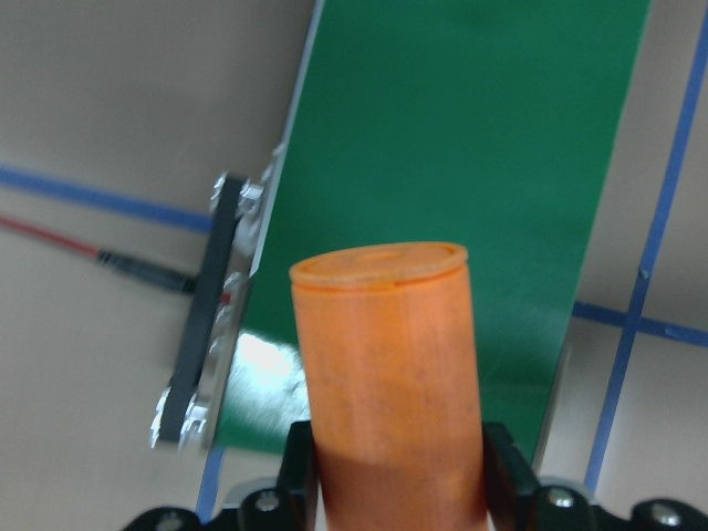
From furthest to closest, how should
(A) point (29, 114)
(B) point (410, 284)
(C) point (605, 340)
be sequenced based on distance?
1. (C) point (605, 340)
2. (A) point (29, 114)
3. (B) point (410, 284)

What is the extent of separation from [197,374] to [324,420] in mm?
128

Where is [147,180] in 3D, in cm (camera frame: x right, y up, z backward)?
(-11.6, 4.6, -28.1)

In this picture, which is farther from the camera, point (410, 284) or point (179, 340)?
point (179, 340)

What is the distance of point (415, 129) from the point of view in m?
0.228

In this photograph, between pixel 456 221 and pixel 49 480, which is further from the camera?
pixel 49 480

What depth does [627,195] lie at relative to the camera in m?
0.326

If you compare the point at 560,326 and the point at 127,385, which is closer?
the point at 560,326

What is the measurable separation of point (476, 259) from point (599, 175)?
0.071 m

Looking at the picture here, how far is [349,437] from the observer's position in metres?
0.123

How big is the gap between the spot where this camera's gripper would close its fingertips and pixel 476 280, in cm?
10.2

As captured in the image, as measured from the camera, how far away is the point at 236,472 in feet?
0.987

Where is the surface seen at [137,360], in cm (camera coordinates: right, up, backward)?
(-12.4, -5.4, -28.7)

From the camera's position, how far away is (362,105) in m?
0.224

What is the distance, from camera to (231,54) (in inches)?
11.12

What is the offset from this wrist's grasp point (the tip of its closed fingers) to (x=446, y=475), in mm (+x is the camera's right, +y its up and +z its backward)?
(9, 8, 37)

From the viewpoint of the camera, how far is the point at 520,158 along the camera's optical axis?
0.236 metres

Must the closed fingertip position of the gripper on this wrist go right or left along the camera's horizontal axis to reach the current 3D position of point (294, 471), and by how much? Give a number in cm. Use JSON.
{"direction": "left", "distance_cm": 2.8}

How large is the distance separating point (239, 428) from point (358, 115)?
147mm

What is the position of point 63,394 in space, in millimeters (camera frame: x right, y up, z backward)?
(-163, -72, -282)

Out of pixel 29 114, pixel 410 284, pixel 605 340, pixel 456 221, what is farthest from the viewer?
pixel 605 340

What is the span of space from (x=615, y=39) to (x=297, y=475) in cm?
23.7

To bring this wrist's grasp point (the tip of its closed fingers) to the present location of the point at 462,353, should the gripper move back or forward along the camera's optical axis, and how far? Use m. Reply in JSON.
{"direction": "back", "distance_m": 0.035}

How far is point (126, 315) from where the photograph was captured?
0.933ft

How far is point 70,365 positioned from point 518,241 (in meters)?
0.247

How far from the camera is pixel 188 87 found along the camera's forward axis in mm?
280

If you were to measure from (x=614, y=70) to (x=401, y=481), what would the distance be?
0.216 metres
